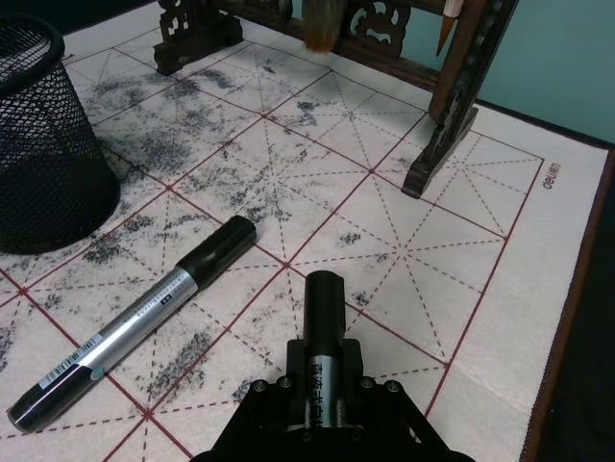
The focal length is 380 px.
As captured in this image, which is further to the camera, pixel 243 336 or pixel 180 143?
pixel 180 143

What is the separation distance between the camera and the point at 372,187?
0.862 feet

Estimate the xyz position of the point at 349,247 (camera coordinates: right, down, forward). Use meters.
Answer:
(0.027, 0.010, 0.229)

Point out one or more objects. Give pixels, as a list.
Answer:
- water-based marker [324,326]

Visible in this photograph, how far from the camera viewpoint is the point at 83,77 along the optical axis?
1.106 ft

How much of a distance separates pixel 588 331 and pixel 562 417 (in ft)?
0.173

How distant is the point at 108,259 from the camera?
217 mm

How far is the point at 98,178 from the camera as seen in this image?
22.4 centimetres

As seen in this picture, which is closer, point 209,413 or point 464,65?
point 209,413

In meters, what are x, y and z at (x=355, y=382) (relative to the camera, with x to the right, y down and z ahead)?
(0.019, 0.058, 0.145)

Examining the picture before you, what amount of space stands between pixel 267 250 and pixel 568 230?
19.6 centimetres

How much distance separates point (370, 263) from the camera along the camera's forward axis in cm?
22.3

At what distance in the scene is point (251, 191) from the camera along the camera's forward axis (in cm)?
25.5

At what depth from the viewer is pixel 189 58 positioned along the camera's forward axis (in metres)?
0.355

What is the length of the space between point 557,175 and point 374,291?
0.181 meters

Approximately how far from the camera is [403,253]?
8.98 inches

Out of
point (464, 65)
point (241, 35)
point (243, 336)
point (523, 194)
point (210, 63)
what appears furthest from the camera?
point (241, 35)

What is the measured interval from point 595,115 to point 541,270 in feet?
0.584
